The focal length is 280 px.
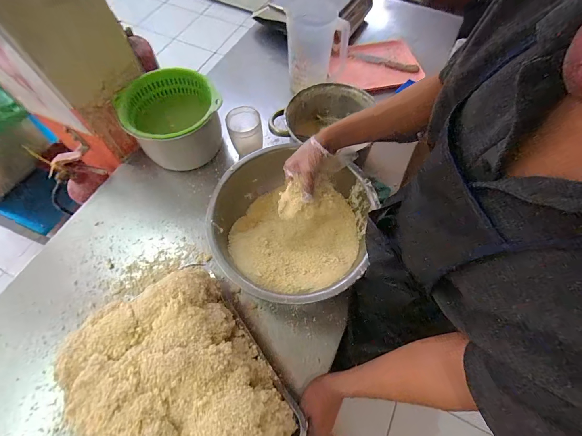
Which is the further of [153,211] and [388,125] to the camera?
[153,211]

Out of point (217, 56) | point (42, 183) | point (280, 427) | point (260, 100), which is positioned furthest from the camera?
point (217, 56)

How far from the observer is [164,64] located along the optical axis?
209.2 cm

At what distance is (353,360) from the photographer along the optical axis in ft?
1.779

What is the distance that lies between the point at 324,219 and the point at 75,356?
0.505 m

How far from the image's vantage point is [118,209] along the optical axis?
69.8 cm

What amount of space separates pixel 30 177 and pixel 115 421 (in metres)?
1.667

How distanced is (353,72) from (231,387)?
3.178ft

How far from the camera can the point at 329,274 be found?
54.8 centimetres

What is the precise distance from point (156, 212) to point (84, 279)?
21.2cm

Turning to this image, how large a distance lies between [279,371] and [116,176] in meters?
0.629

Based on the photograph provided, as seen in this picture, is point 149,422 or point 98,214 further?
point 98,214

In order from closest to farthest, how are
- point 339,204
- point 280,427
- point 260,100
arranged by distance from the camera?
point 280,427 < point 339,204 < point 260,100

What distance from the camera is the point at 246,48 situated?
1003mm

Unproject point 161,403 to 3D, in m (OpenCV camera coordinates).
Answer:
(-0.179, 0.258, 0.385)

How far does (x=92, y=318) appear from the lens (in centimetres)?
45.6

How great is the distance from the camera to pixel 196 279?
1.561 feet

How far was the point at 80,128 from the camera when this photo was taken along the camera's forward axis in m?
0.681

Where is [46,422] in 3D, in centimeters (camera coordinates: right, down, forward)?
(-44.5, 37.2, 50.5)

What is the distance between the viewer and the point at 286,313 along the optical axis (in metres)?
0.594

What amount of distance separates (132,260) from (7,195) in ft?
4.455

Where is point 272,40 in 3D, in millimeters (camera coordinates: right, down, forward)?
(-66, -645, 1006)

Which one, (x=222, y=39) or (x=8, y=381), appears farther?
(x=222, y=39)
